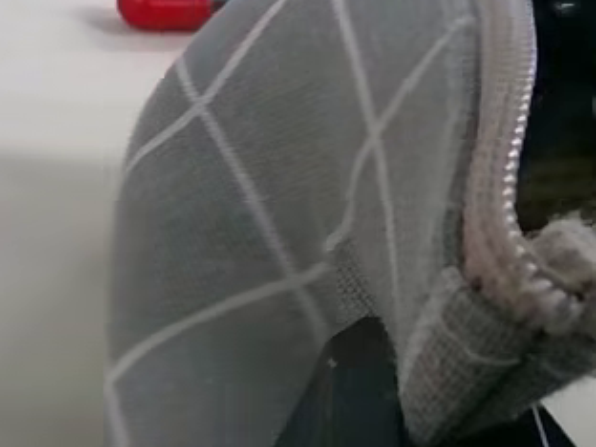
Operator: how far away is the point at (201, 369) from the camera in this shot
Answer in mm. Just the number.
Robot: 115
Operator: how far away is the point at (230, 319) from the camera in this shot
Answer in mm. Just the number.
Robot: 116
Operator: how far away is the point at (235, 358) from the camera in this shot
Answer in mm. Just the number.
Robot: 113
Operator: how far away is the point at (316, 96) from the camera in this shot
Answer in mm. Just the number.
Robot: 114
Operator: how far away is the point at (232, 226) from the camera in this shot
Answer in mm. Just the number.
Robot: 121
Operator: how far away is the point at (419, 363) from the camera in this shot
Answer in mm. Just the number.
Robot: 63
